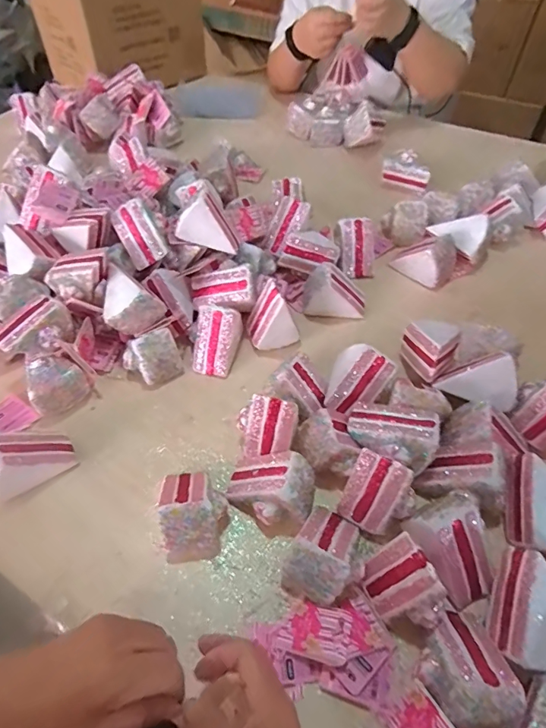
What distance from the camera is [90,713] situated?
9.32 inches

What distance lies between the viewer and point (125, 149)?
2.340ft

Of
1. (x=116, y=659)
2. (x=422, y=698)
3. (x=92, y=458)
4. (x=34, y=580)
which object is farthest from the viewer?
(x=92, y=458)

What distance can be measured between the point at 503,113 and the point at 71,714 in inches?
105.37

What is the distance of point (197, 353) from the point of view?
1.908 feet

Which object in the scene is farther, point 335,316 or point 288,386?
point 335,316

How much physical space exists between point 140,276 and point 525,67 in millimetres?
2557

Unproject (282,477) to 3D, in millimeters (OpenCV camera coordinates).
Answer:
(8, 115, 434)

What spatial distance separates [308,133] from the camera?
104.1cm

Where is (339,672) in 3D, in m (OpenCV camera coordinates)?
(0.057, 0.270, 0.369)

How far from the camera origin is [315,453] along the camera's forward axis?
468 mm

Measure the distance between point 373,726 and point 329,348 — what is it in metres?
0.43

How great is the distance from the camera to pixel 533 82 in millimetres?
2316

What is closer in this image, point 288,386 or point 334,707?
point 334,707

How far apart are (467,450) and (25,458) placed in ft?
1.59

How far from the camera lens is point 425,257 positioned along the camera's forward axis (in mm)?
688

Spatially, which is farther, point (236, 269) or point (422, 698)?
point (236, 269)

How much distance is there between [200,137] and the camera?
103.1cm

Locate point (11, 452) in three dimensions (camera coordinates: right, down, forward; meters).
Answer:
(-0.289, 0.097, 0.450)

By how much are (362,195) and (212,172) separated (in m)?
0.34

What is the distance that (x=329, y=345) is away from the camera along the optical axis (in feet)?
2.08

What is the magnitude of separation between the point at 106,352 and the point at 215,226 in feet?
0.76

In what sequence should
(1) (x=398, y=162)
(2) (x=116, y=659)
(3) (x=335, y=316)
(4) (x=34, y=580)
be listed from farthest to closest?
(1) (x=398, y=162)
(3) (x=335, y=316)
(4) (x=34, y=580)
(2) (x=116, y=659)
